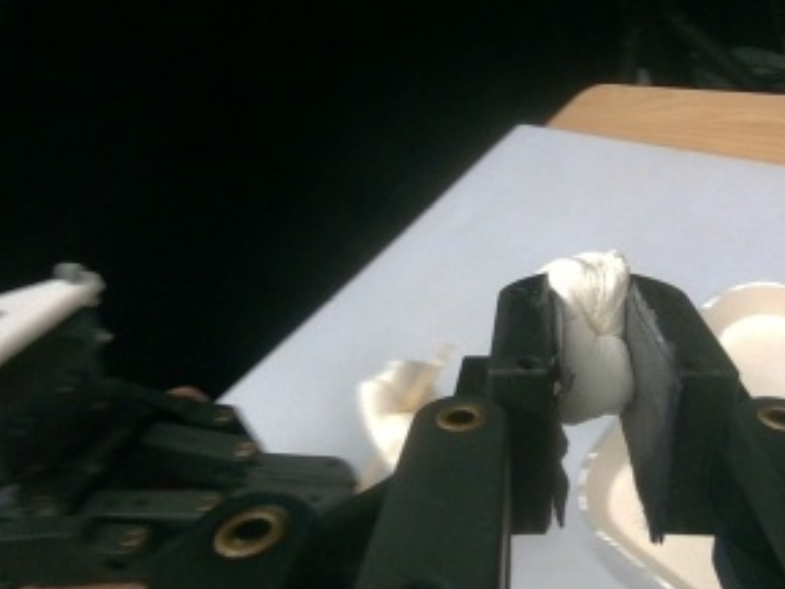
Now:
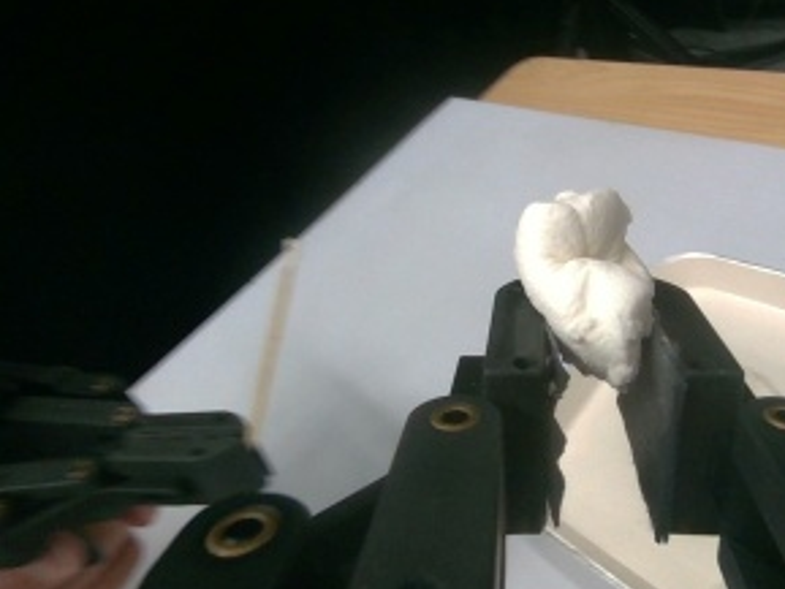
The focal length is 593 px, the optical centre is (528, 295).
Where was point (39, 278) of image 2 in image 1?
[138, 291]
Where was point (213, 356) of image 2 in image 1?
[297, 369]
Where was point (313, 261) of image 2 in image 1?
[389, 281]
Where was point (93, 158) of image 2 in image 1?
[188, 181]
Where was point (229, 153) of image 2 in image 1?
[307, 175]
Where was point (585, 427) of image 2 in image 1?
hidden
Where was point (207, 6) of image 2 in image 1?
[292, 40]
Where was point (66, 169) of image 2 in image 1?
[164, 192]
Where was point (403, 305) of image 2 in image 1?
[475, 325]
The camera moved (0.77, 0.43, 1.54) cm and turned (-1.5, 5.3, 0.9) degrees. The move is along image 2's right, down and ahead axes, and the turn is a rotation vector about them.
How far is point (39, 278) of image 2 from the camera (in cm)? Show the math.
In image 1: (138, 291)
Lens distortion: small
Without the rotation = (138, 291) rotated by (1.5, -5.3, -0.9) degrees = (54, 282)
Disparity in x = 54 - 39 = 15 px
Pixels from centre = 54 - 528 = -474 px
Depth = (focal length * move right - pixels from centre * move ahead) / disparity = (593 * 0.77 - (-474) * 1.54) / 15 = (456.61 - (-729.96)) / 15 = 1186.57 / 15 = 79.1 cm
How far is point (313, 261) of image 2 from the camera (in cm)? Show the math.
In image 1: (389, 281)
Lens distortion: small
Without the rotation = (389, 281) rotated by (1.5, -5.3, -0.9) degrees = (329, 268)
Disparity in x = 329 - 313 = 16 px
Pixels from centre = 329 - 528 = -199 px
Depth = (focal length * move right - pixels from centre * move ahead) / disparity = (593 * 0.77 - (-199) * 1.54) / 16 = (456.61 - (-306.46)) / 16 = 763.07 / 16 = 47.7 cm
